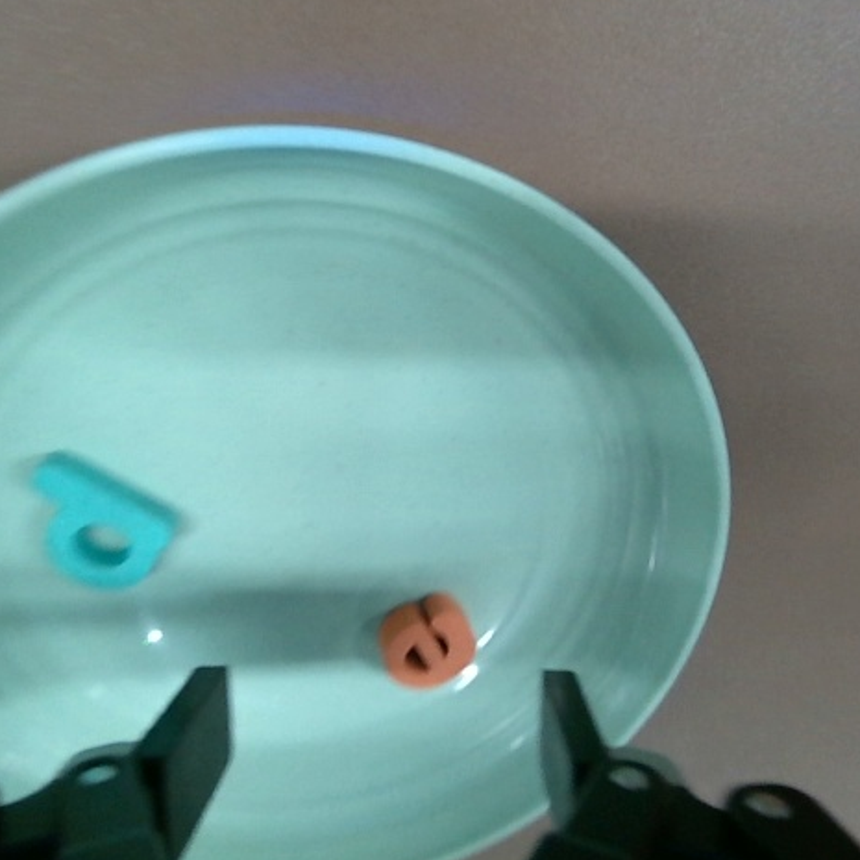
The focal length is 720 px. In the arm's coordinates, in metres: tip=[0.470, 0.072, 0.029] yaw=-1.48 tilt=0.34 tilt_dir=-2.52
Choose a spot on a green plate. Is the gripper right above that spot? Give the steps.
Green plate: at (393, 383)
Going straight down, the gripper lands at: (375, 623)
Gap right in the image ≈ 0.007 m
Gap up in the image ≈ 0.067 m
Image right, in the arm's axes = (cos(yaw), sin(yaw)) = (cos(-1.48), sin(-1.48)) = (0.091, -0.996)
Image up, in the arm's axes = (-sin(yaw), cos(yaw)) = (0.996, 0.091)
Move = gap right × image right + gap up × image up = 0.007 × (0.091, -0.996) + 0.067 × (0.996, 0.091) = (0.067, -0.001) m
New position = tip + move = (0.470, 0.072) + (0.067, -0.001) = (0.537, 0.071) m
Length of the move = √(0.067² + (-0.001)²) = 0.067 m
Lined up (within 0.02 m)? 0.067 ≥ 0.02, so no
